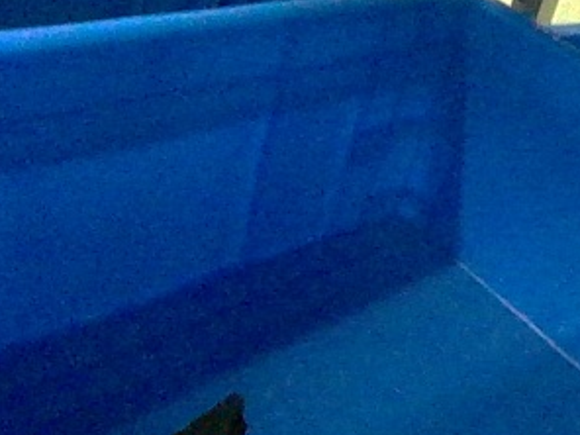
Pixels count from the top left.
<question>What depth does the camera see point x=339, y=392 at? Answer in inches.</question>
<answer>15.7 in</answer>
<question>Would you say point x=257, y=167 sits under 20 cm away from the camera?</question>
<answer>No</answer>
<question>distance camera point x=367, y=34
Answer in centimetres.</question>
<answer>40.8 cm</answer>
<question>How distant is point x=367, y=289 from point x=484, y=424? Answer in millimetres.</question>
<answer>105 mm</answer>
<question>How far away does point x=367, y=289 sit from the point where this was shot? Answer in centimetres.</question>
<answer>46.2 cm</answer>
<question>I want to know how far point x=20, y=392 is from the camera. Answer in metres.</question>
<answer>0.362 m</answer>
